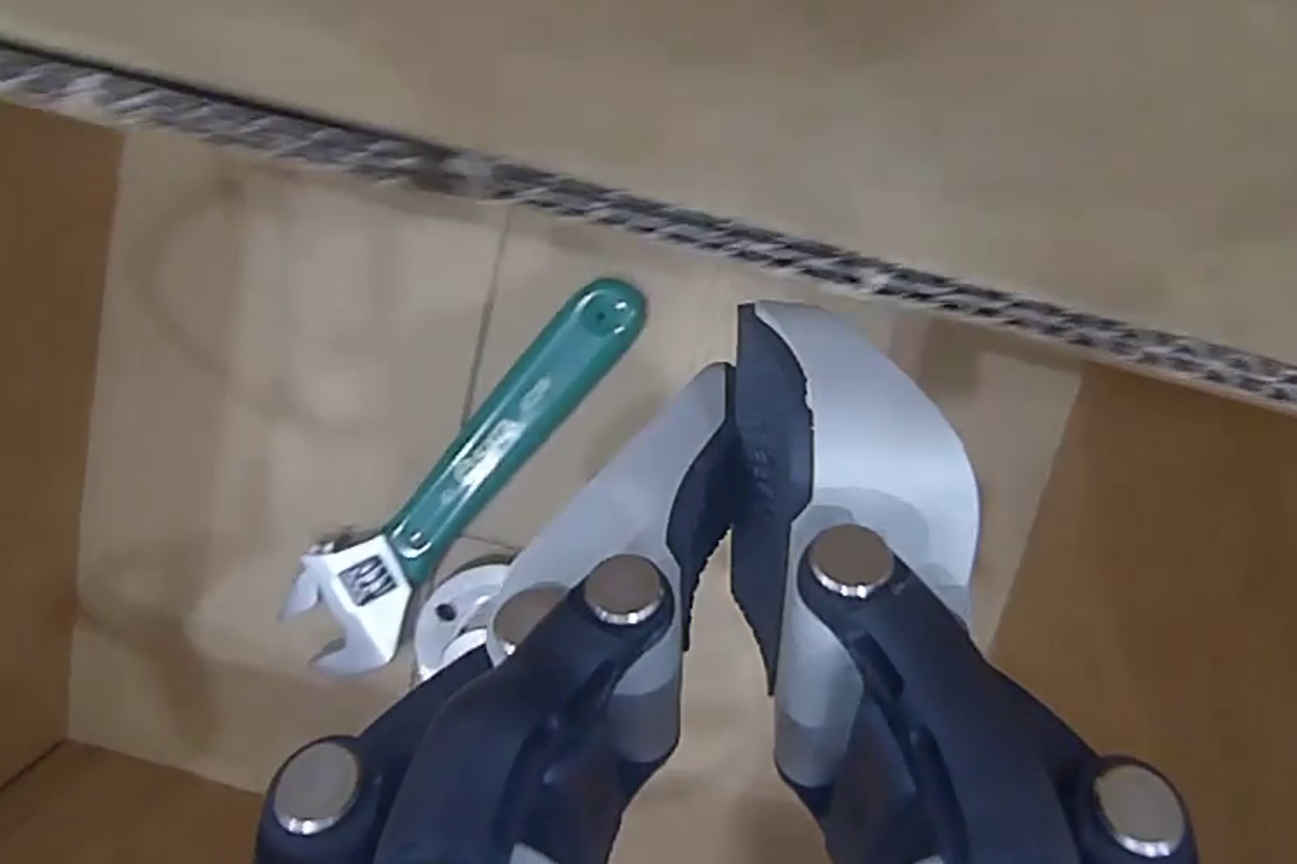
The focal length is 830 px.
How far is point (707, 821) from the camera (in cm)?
27.9
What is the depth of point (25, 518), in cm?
24.1
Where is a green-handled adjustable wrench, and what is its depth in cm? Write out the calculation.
Location: (366, 575)
Edges: (336, 621), (595, 280)
Apparent size = √((595 − 336)² + (621 − 280)²) = 428 px
True size ≈ 13.3 cm
Depth = focal length × true size / apparent size = 830 × 13.3 / 428 = 25.8 cm
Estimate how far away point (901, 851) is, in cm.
7.6
